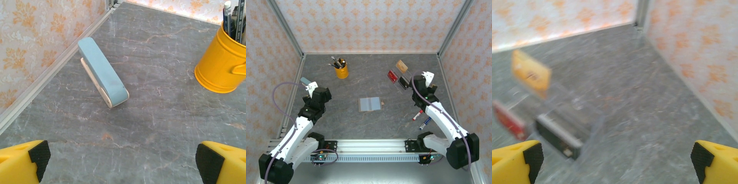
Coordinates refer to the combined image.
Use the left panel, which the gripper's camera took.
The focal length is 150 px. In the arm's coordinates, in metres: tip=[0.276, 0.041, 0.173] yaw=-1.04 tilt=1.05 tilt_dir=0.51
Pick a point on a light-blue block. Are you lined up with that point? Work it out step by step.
Light-blue block: at (103, 77)
Going straight down, the gripper lands at: (120, 175)
Offset right in the picture ≈ -0.032 m
Offset up in the picture ≈ 0.150 m
Picture right, in the arm's axes = (cos(yaw), sin(yaw)) = (cos(-1.04), sin(-1.04)) = (0.506, -0.862)
Picture up, in the arm's axes = (-sin(yaw), cos(yaw)) = (0.862, 0.506)
Move = offset right * picture right + offset up * picture up = -0.032 * (0.506, -0.862) + 0.150 * (0.862, 0.506) = (0.113, 0.103) m
Goal = tip + move = (0.276, 0.041) + (0.113, 0.103) = (0.389, 0.144) m
Distance to move = sqrt(0.113^2 + 0.103^2) = 0.153 m
Lined up (within 0.02 m)? 0.153 >= 0.02, so no
